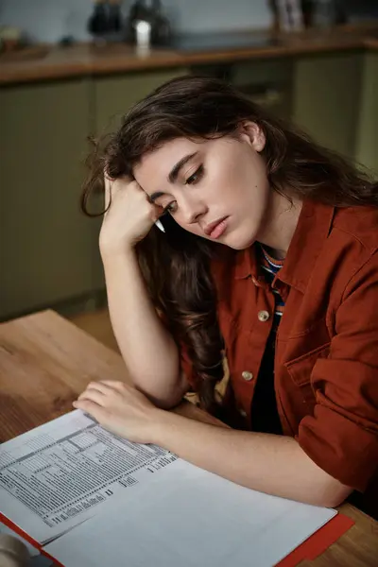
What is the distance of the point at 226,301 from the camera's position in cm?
140

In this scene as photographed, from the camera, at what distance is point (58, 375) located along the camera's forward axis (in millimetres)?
1246

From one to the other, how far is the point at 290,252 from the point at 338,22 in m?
3.35

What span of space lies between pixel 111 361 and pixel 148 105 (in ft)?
1.45

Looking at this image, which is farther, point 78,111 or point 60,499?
point 78,111

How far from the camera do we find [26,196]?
2.80 m

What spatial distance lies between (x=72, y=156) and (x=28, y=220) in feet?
0.98

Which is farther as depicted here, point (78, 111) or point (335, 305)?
point (78, 111)

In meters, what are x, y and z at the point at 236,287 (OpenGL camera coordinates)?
(0.09, -0.01, -1.39)

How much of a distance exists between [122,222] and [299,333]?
38 centimetres

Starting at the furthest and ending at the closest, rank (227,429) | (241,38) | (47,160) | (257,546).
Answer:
(241,38) > (47,160) > (227,429) > (257,546)

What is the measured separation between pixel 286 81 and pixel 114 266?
2356mm

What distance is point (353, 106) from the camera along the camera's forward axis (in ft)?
12.8

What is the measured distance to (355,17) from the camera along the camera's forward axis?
4258 mm

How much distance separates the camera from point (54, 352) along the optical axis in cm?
131

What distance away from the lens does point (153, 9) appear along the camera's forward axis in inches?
134

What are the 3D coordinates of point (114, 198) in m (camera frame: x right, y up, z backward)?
(-0.13, 0.15, -1.35)

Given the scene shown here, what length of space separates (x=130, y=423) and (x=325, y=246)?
1.36 feet

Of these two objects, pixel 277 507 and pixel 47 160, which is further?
pixel 47 160

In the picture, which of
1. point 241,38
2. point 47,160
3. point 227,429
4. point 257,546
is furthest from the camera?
point 241,38

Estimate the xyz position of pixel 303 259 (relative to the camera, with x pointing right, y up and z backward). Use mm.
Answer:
(189, 40, -1229)

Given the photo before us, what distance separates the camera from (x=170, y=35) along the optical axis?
11.7ft

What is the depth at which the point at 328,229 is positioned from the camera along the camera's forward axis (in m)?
1.21
